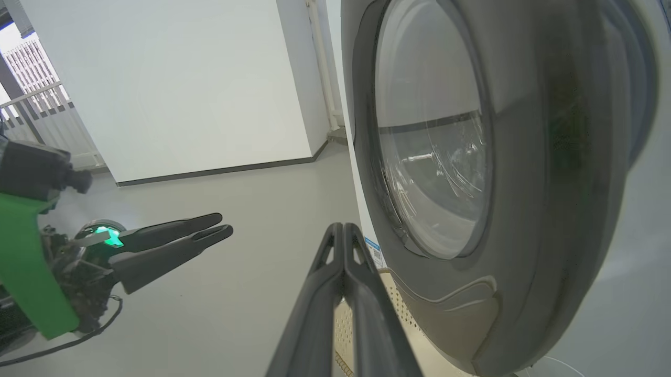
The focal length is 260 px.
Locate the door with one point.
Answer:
(551, 209)

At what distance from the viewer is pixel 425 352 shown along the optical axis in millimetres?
491

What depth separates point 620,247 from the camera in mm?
245

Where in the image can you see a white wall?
[183,89]

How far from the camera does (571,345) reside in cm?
31.5
